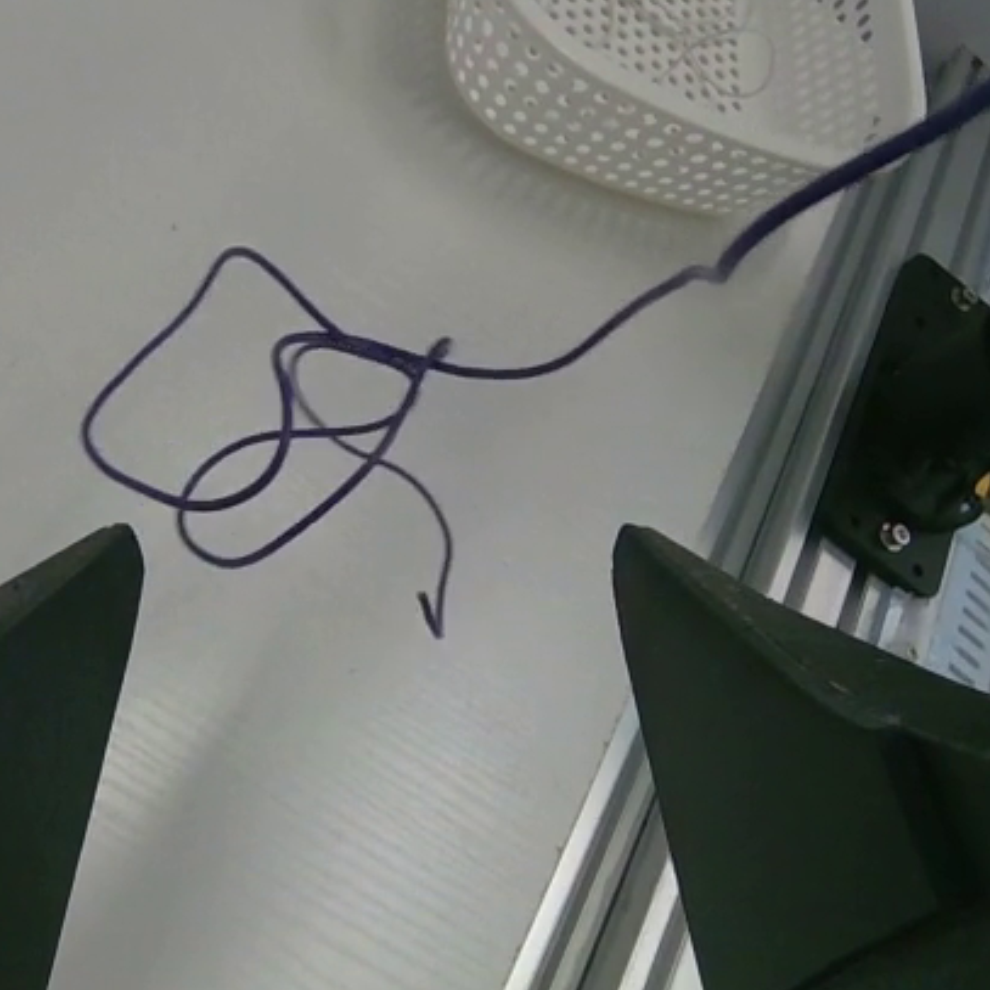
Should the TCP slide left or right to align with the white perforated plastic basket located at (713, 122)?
right
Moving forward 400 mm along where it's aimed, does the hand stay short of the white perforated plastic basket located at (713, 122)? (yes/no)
no
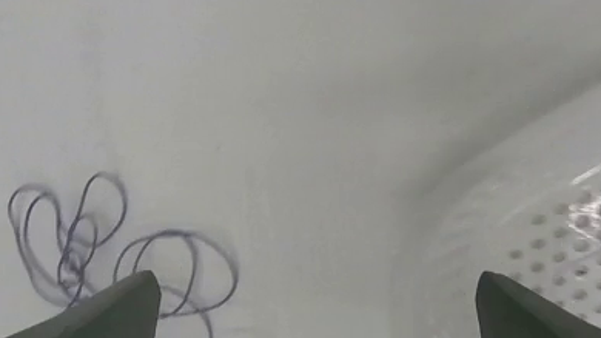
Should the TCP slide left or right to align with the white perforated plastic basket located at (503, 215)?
right
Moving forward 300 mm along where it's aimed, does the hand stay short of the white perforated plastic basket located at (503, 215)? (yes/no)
no
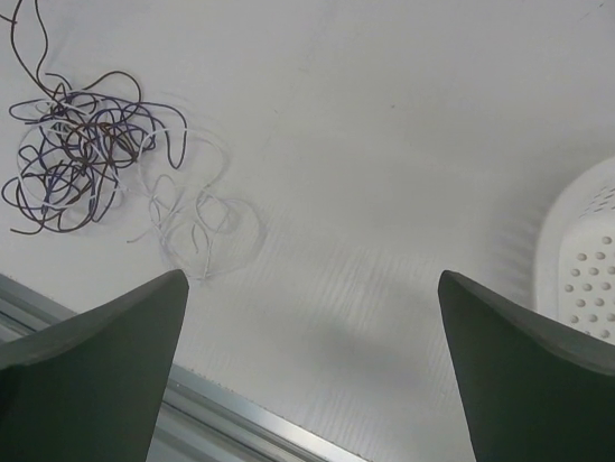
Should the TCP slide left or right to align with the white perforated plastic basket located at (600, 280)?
right
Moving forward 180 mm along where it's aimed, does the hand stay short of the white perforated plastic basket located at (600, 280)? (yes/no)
no
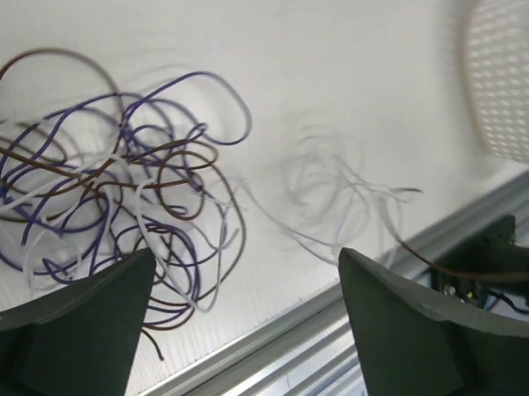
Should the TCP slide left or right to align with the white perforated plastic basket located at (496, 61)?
right
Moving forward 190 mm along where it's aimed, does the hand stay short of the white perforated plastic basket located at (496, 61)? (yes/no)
yes
